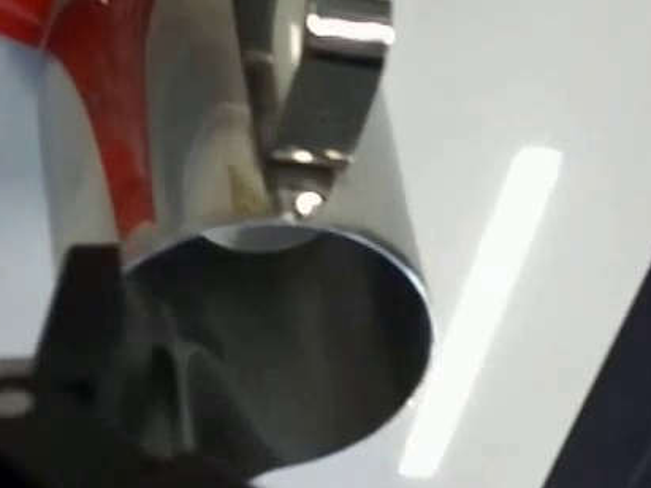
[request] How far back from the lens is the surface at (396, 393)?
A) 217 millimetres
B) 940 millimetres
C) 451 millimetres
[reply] A
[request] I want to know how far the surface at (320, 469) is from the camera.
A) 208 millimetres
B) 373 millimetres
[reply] B
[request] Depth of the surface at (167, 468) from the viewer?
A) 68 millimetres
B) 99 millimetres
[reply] B
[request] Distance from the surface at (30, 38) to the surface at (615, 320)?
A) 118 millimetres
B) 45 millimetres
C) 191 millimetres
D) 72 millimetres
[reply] C
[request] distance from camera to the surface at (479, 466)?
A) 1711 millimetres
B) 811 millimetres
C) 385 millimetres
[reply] C
